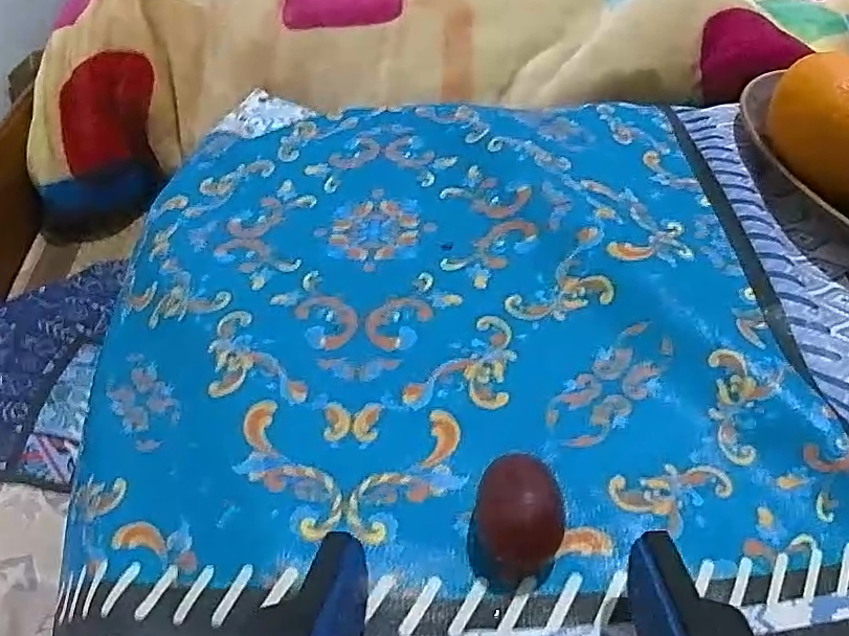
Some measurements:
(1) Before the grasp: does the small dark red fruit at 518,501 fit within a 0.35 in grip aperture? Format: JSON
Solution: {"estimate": false}
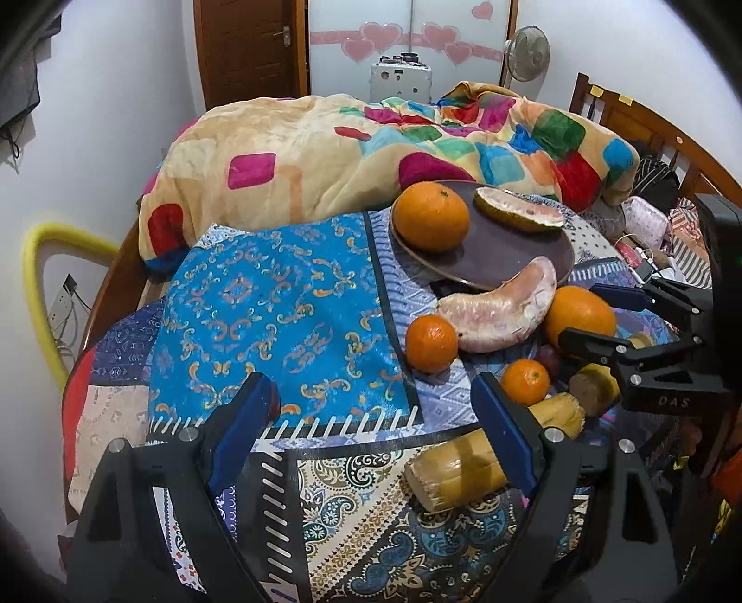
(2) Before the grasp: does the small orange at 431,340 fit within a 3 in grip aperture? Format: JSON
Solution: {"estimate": true}
